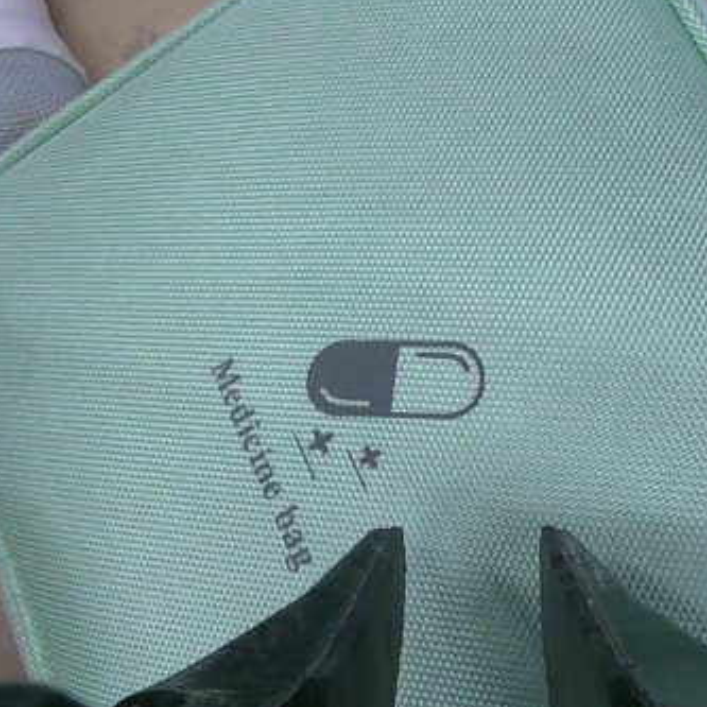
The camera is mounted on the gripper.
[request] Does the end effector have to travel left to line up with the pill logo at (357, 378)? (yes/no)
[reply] yes
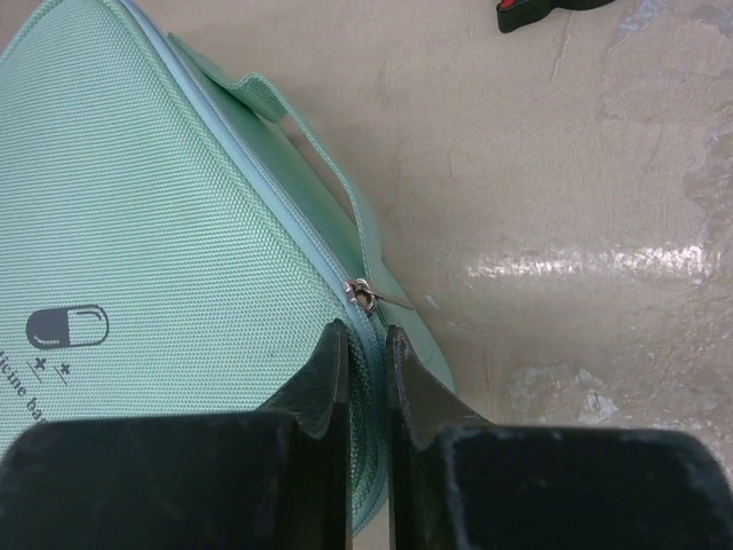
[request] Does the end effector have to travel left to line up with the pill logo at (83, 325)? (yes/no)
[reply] yes
